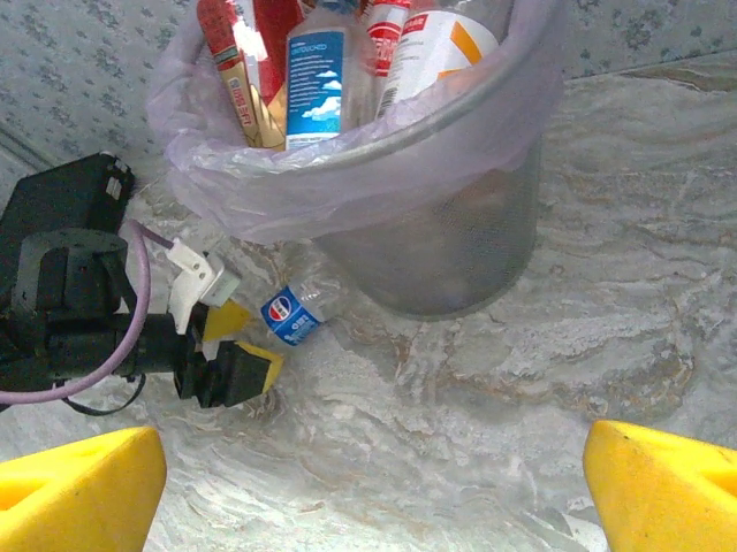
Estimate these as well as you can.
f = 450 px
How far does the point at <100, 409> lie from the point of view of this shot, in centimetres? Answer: 56.2
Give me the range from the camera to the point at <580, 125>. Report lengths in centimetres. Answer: 52.4
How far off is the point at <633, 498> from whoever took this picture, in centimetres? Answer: 7.8
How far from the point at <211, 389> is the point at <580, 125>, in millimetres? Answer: 495
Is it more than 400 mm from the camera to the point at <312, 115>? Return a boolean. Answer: false
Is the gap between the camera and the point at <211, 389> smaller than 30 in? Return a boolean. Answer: true
